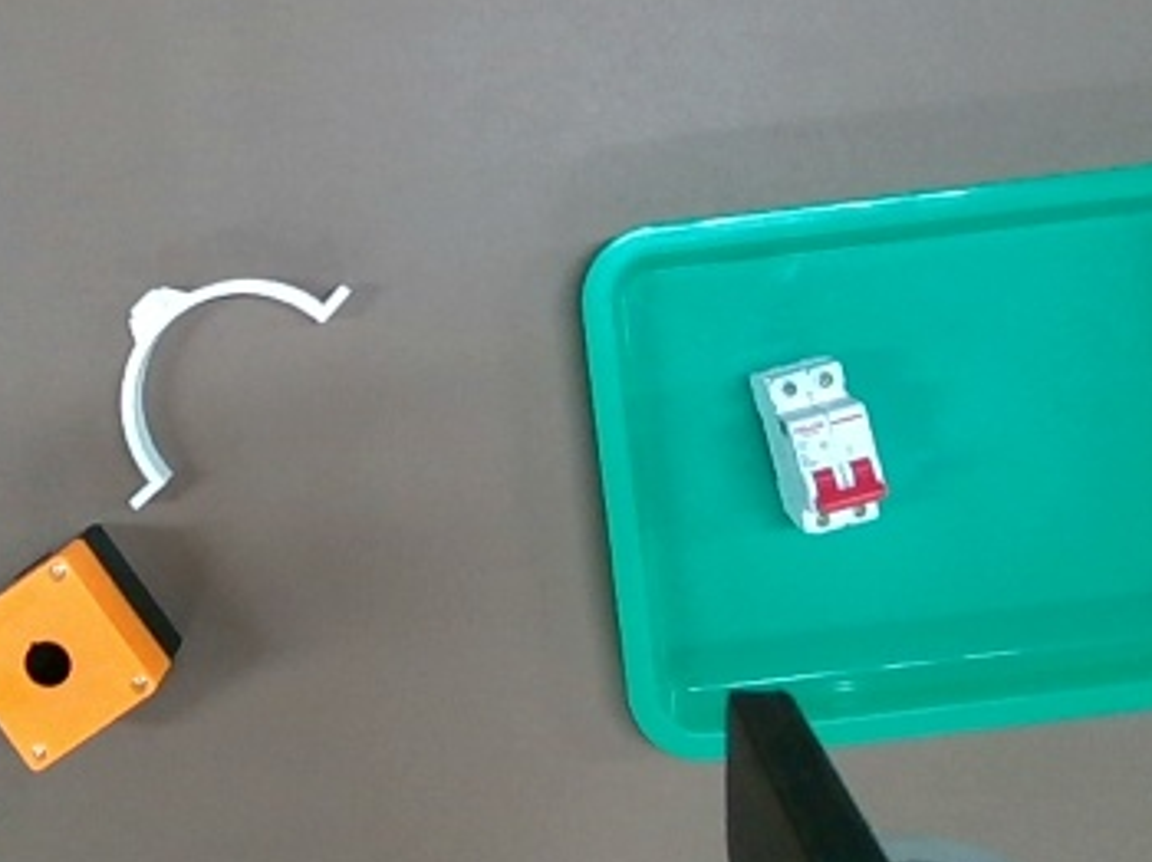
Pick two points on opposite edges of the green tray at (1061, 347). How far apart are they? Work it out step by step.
Physical size: about 26.3 cm
Edge pixels: (917, 195), (980, 725)
Apparent size = sqrt((980 - 917)^2 + (725 - 195)^2) = 534 px
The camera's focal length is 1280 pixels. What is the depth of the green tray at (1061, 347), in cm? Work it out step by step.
Depth = focal length * physical size / apparent size = 1280 * 26.3 / 534 = 63.0 cm
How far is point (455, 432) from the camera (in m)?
0.646
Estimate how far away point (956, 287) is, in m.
0.636
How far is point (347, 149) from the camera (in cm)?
64.1
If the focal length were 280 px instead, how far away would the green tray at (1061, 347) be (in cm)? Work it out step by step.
Depth = focal length * physical size / apparent size = 280 * 26.3 / 534 = 13.8 cm
